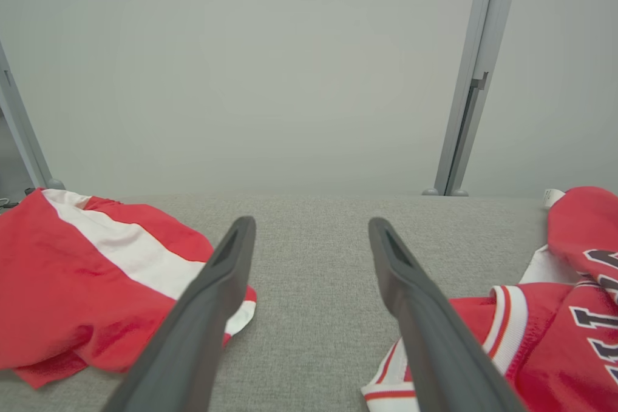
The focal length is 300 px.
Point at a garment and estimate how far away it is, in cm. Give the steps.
Position in the image: (87, 264)
Edges: (10, 368), (126, 204)
Apparent size = √((126 - 10)² + (368 - 204)²) = 201 px
Real size ≈ 15.3 cm
Distance from the camera = focal length × real size / apparent size = 300 × 15.3 / 201 = 22.8 cm
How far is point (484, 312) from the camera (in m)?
0.183
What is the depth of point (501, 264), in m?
0.272
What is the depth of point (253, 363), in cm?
19.0
